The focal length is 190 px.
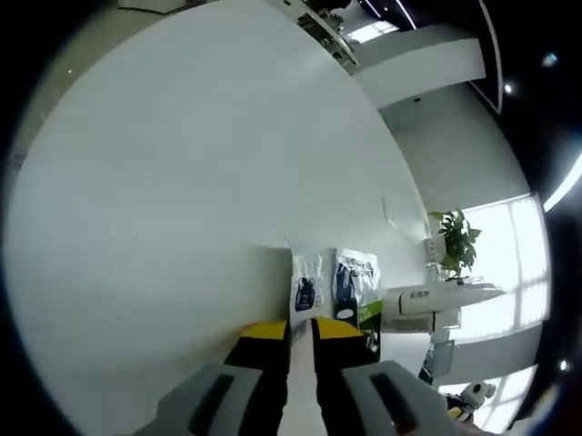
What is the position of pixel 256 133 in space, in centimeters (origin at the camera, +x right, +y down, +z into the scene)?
(-3.4, -7.7, 13.9)

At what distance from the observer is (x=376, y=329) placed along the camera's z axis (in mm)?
214

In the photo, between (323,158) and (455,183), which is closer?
(323,158)

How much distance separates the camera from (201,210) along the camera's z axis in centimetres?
9.7

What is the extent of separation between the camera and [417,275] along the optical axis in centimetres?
55.2

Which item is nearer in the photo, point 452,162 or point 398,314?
point 398,314

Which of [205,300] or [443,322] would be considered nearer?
[205,300]

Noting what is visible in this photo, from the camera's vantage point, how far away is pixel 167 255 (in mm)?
78

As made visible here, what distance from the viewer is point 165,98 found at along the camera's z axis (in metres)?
0.08

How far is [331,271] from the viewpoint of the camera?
0.17 m

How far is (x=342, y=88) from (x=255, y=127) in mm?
385

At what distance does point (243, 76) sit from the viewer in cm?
13.8

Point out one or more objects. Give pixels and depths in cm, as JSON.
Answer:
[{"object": "potted plant", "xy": [456, 239], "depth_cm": 80.7}, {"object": "white machine", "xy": [427, 300], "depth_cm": 19.1}, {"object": "white table", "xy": [182, 182], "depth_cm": 9.0}]

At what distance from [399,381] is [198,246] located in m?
0.11

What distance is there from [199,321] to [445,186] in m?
2.82

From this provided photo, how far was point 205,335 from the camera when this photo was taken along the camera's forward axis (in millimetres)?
82

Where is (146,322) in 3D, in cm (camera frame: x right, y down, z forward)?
(-7.2, 4.4, 6.1)

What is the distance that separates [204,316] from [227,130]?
12.2 cm
